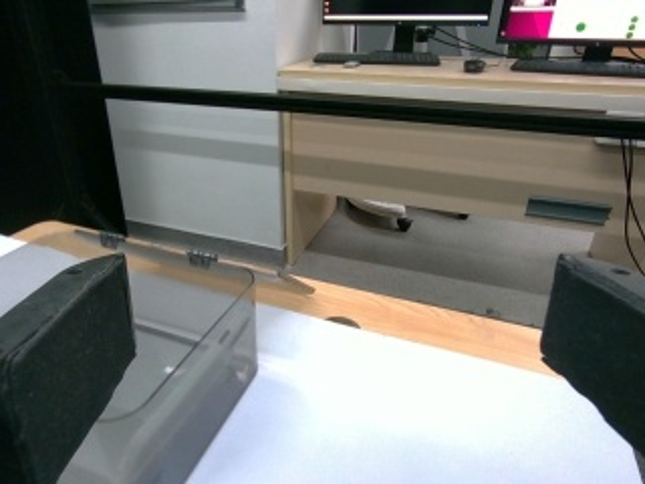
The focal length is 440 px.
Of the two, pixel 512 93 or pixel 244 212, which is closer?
pixel 512 93

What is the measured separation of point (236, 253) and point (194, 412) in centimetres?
154.0

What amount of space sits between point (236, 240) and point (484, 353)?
142.4cm

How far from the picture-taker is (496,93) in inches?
48.21

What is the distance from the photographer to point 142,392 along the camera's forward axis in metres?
0.367

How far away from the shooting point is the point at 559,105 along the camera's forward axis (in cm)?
119.3

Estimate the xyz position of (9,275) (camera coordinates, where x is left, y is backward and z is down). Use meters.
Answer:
(0.284, -0.379, 0.030)

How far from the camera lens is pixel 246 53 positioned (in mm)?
1393

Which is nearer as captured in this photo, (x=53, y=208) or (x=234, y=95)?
(x=234, y=95)

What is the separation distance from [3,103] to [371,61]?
1195 mm

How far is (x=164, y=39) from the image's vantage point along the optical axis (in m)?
1.454

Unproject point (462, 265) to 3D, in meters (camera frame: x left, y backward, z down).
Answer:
(-0.567, -1.817, 0.094)

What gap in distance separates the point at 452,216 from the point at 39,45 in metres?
1.848

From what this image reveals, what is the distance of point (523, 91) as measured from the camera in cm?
120.2

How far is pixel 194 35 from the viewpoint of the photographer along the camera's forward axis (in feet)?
4.646

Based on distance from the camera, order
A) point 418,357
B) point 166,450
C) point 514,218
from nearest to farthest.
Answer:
point 166,450 → point 418,357 → point 514,218

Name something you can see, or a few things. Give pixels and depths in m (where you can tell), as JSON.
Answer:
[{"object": "black bar", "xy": [396, 105], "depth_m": 1.049}, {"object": "box", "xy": [176, 364]}, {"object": "wooden desk", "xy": [519, 132]}]

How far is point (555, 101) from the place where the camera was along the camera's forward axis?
1191 millimetres
